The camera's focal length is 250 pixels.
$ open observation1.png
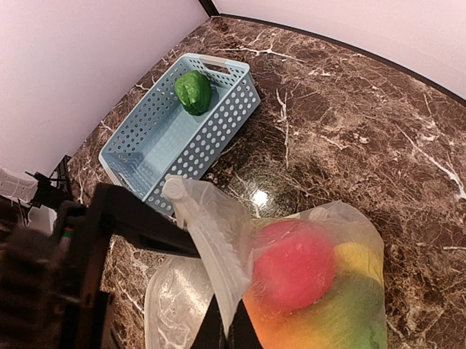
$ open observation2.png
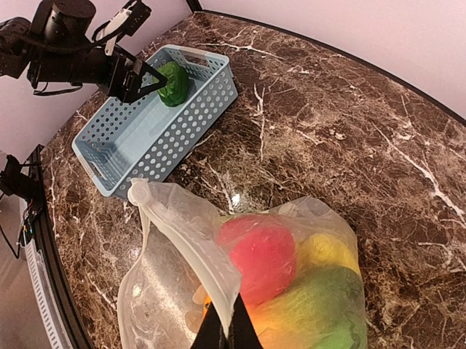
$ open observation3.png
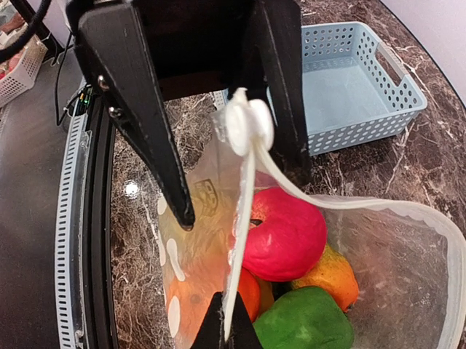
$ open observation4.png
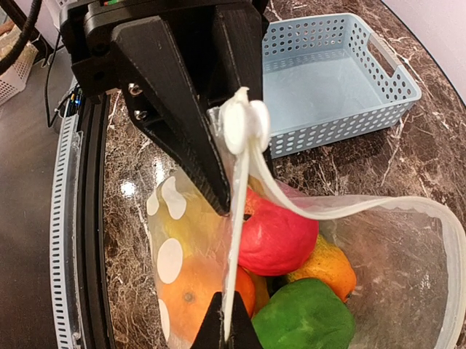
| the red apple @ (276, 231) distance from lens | 6.2 inches |
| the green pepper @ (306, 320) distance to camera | 5.3 inches |
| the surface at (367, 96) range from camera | 14.3 inches |
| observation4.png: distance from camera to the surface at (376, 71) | 13.4 inches |
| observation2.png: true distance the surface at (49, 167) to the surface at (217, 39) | 22.9 inches |
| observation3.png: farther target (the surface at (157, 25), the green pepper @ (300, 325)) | the green pepper @ (300, 325) |
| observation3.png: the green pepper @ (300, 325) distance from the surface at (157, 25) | 7.0 inches |
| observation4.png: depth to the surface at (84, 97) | 18.7 inches |
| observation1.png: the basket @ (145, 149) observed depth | 20.8 inches |
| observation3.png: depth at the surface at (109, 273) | 13.1 inches |
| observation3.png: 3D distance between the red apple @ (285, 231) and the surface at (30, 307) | 19.0 inches |
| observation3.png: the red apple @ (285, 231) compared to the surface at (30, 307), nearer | the red apple @ (285, 231) |
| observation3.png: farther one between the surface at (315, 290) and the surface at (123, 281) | the surface at (123, 281) |
